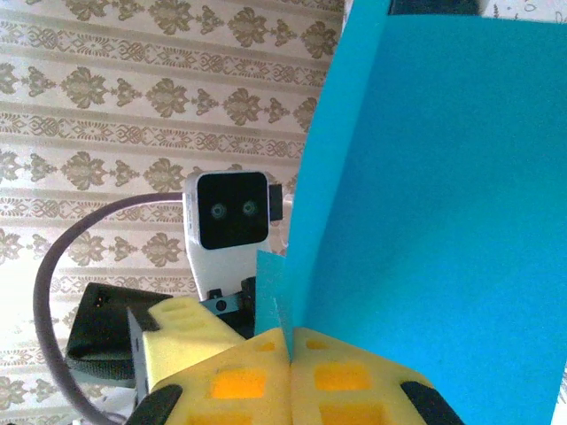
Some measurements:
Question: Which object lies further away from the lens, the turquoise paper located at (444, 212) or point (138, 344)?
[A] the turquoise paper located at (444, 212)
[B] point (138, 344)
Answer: A

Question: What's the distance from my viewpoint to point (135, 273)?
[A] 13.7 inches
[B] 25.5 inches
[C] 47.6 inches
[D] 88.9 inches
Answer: B

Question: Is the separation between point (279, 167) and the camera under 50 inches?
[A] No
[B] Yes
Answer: B

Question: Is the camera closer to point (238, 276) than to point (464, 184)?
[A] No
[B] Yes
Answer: A

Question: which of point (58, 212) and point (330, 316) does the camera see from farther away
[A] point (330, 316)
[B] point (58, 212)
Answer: B

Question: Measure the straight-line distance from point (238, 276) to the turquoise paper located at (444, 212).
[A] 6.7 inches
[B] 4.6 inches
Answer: B

